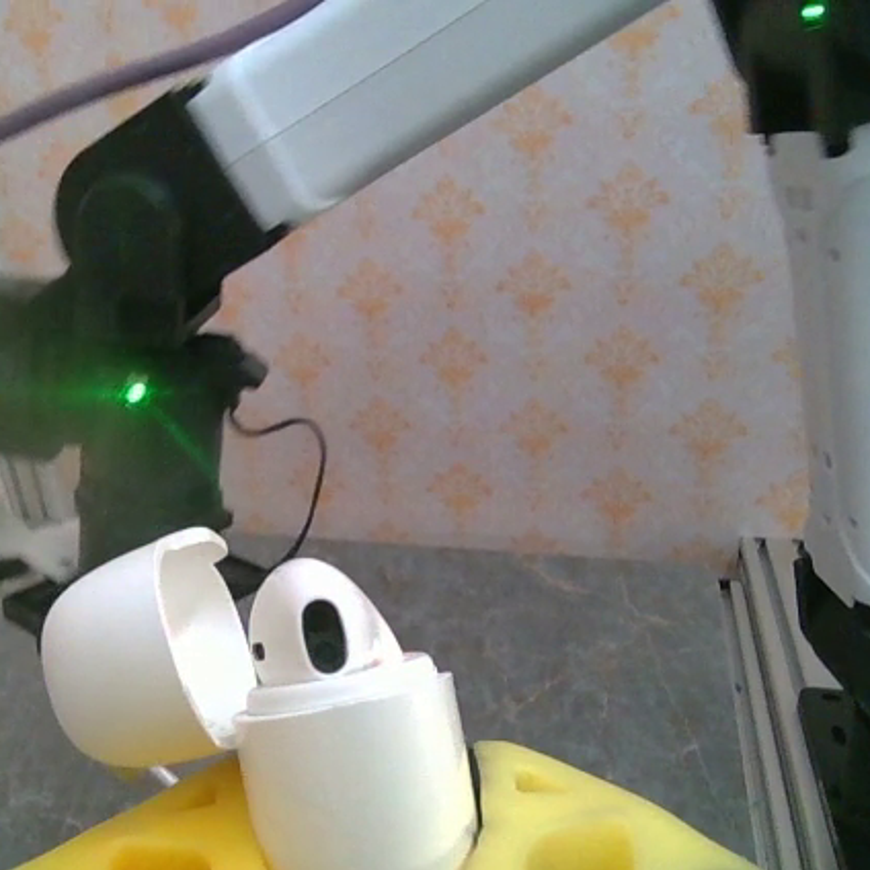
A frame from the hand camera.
Say the depth of the lid seen at (150, 678). Roughly is fine. Write numbers in words.
Seven centimetres
I need the width of the white earbud seen at (314, 626). Roughly is fine. Write numbers in words.
One centimetre
Depth of the white earbud seen at (314, 626) from the viewer? Roughly is fine. Write numbers in words.
Seven centimetres
